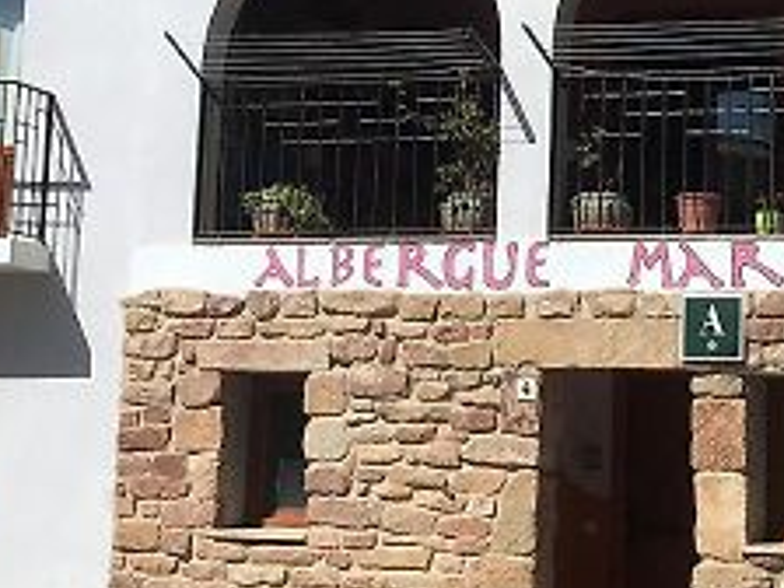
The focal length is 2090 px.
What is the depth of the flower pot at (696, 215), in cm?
1219.5
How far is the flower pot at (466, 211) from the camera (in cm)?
1268.8
